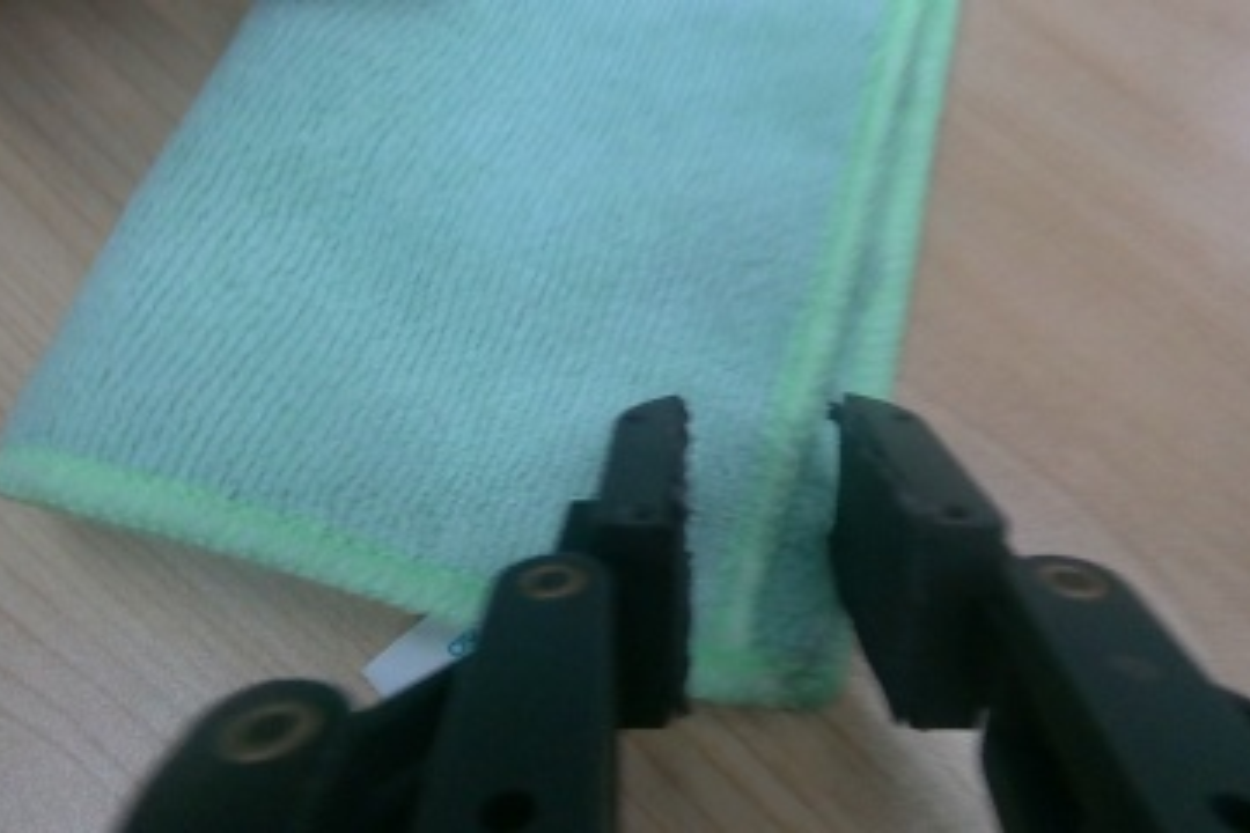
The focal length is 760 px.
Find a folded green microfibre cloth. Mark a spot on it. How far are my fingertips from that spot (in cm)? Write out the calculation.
Where the fingertips would meet: pixel (756, 459), depth ≈ 11.2 cm
Folded green microfibre cloth: pixel (446, 262), depth ≈ 11.0 cm
Forward = object depth - fingertip depth = 11.0 - 11.2 = -0.2 cm
Right of the fingertips ≈ -4.6 cm
Down from the fingertips ≈ -2.9 cm
Distance = √(forward² + right² + down²) = √((-0.2)² + (-4.6)² + (-2.9)²) = 5.4 cm
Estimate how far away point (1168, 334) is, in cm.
12.9
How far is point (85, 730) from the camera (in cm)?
11.1
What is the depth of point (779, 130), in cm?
12.6
